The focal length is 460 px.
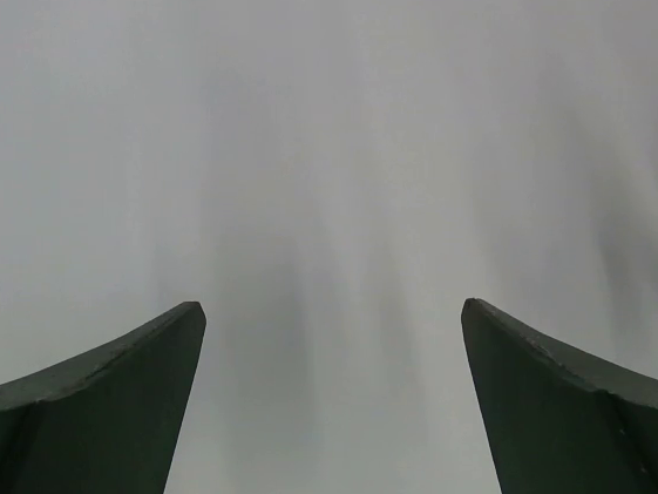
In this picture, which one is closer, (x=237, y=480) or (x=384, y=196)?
(x=237, y=480)

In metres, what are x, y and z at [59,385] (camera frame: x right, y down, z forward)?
(-0.048, 0.025, 0.081)

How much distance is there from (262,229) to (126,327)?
0.10 metres

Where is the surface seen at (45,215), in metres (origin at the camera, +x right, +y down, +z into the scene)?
(-0.171, -0.019, 0.277)

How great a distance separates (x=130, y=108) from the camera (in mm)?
298

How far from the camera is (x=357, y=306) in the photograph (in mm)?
276

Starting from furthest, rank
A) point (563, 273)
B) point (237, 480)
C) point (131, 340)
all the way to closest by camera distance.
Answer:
point (563, 273) > point (237, 480) > point (131, 340)

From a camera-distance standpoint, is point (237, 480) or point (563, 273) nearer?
point (237, 480)

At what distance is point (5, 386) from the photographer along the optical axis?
8.3 cm

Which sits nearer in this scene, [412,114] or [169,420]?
[169,420]

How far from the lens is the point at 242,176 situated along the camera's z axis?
291 millimetres

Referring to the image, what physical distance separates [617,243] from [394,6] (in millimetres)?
228

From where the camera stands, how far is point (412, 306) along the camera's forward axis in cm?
27.9

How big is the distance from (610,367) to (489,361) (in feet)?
0.12

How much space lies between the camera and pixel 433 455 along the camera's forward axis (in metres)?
0.26

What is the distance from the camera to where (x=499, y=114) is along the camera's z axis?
31.7cm

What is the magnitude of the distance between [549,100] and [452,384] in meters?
0.21

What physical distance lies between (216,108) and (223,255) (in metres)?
0.10

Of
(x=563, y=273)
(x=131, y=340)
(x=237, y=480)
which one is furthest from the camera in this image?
(x=563, y=273)

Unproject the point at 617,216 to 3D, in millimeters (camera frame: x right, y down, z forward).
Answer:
(195, -21, 305)

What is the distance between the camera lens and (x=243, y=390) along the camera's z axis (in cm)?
26.0

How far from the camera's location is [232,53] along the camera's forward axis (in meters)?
0.31

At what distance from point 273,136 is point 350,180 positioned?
0.188 ft
